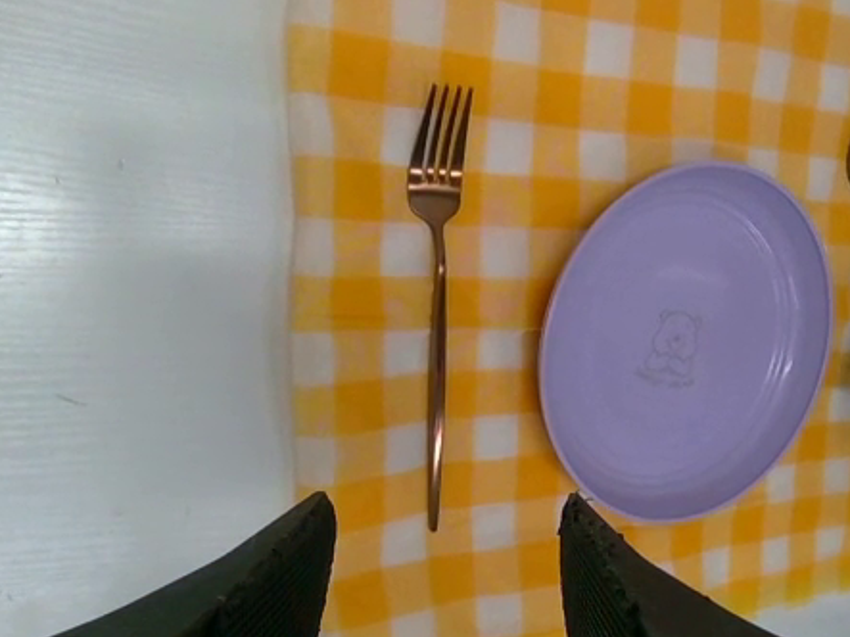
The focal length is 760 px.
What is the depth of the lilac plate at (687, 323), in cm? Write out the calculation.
Actual size ≈ 19.6 cm
Edges: (605, 503), (768, 177)
Apparent size = √((768 - 605)² + (503 - 177)²) = 364 px
Distance = focal length × actual size / apparent size = 760 × 19.6 / 364 = 40.9 cm
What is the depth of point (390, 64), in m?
0.32
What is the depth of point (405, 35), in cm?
32.3
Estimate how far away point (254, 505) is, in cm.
35.7
